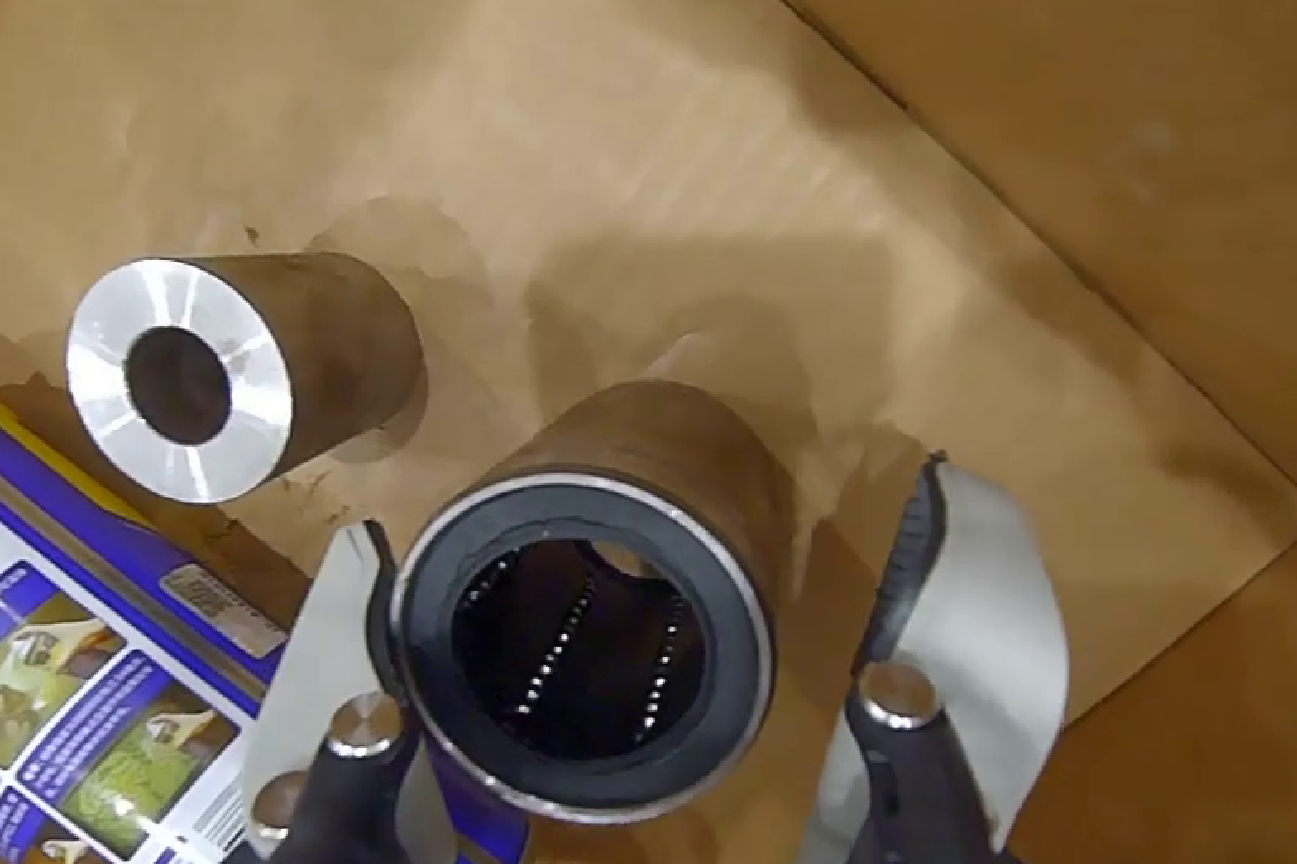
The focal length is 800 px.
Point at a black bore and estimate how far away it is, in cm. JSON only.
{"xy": [588, 652], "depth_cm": 12.3}
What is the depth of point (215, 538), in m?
0.184
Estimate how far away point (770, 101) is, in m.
0.139
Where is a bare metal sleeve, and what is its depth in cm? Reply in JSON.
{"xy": [234, 374], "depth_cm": 11.8}
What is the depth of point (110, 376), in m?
0.121
